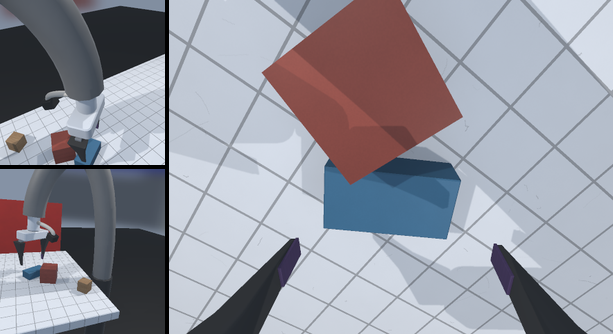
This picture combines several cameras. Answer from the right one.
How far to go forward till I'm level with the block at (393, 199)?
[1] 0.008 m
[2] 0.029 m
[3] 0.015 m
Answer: [2] 0.029 m
